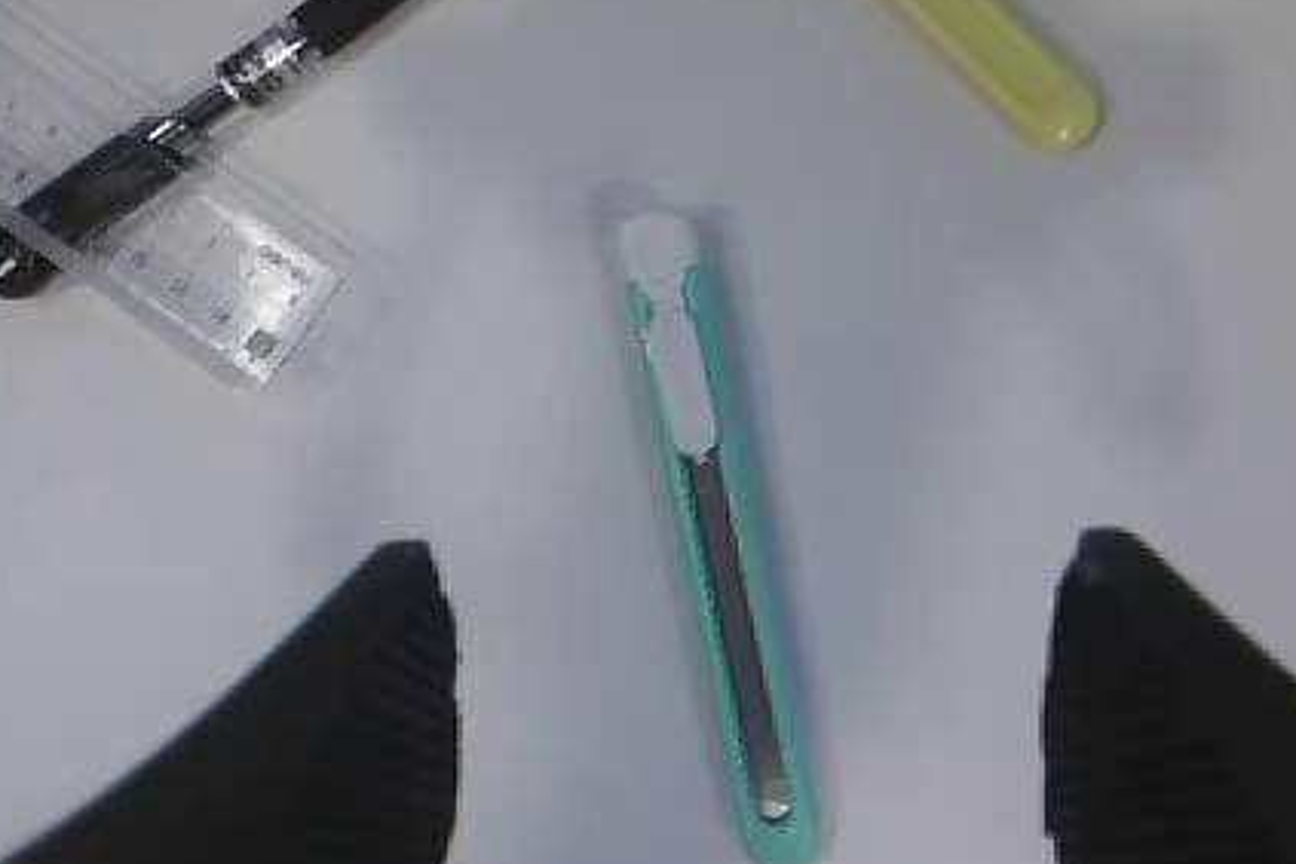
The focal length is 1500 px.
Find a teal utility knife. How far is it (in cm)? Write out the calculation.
Location: (669, 289)
Edges: (680, 552), (764, 535)
Apparent size = √((764 − 680)² + (552 − 535)²) = 86 px
Actual size ≈ 1.7 cm
Depth = focal length × actual size / apparent size = 1500 × 1.7 / 86 = 29.7 cm
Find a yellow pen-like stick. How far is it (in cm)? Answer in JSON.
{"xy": [1043, 93], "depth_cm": 29.4}
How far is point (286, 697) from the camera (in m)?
0.090
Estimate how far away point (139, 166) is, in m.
0.306
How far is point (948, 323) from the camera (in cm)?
29.8
